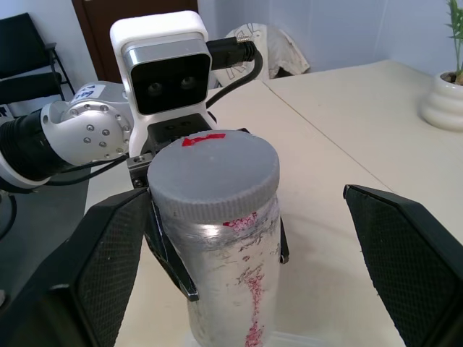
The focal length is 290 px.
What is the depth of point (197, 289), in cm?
12.2
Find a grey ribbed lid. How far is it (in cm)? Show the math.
Position in the image: (218, 180)
Edge pixels: (147, 176), (278, 176)
Size in pixels = 278 - 147 = 131 px
Actual size: about 4.9 cm
Depth = focal length * actual size / size in pixels = 290 * 4.9 / 131 = 10.8 cm
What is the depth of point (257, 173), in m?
0.10
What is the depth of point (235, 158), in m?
0.11
